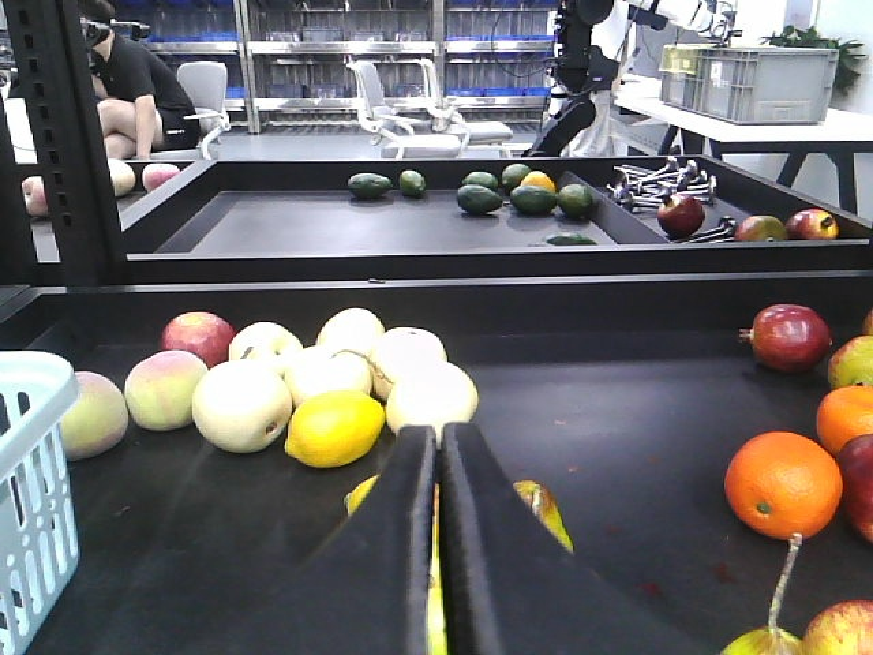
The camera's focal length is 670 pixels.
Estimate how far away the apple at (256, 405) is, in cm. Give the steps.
Physical size ≈ 8.6 cm
Edge pixels: (193, 405), (292, 405)
Apparent size = 292 - 193 = 99 px
Depth = focal length × physical size / apparent size = 670 × 8.6 / 99 = 58.2 cm
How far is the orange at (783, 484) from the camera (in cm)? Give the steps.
Physical size ≈ 7.8 cm
Edge pixels: (764, 534), (803, 436)
Apparent size = √((803 - 764)² + (534 - 436)²) = 105 px
Depth = focal length × physical size / apparent size = 670 × 7.8 / 105 = 49.8 cm
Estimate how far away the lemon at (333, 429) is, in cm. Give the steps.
Physical size ≈ 8.1 cm
Edge pixels: (288, 429), (381, 429)
Apparent size = 381 - 288 = 93 px
Depth = focal length × physical size / apparent size = 670 × 8.1 / 93 = 58.4 cm
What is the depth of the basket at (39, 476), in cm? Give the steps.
Physical size ≈ 17.5 cm
Edge pixels: (39, 352), (39, 628)
Apparent size = 628 - 352 = 276 px
Depth = focal length × physical size / apparent size = 670 × 17.5 / 276 = 42.5 cm
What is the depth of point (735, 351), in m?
0.81
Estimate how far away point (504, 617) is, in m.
0.06
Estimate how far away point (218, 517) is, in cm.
54.1
